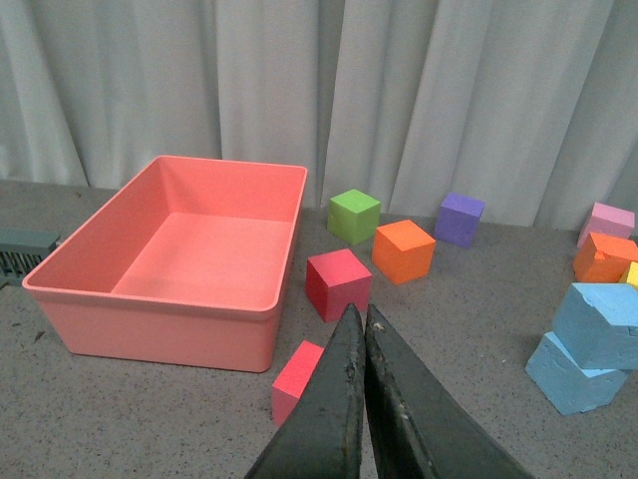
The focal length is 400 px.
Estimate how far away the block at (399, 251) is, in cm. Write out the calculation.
Physical span: about 9.4 cm
Opposite edges: (372, 259), (435, 243)
Span in pixels = sqrt((435 - 372)^2 + (259 - 243)^2) = 65 px
Distance from the camera = focal length * physical span / span in pixels = 400 * 9.4 / 65 = 57.8 cm
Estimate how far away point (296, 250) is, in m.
0.621
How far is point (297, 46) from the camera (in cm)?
60.2
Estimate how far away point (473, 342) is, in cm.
47.6
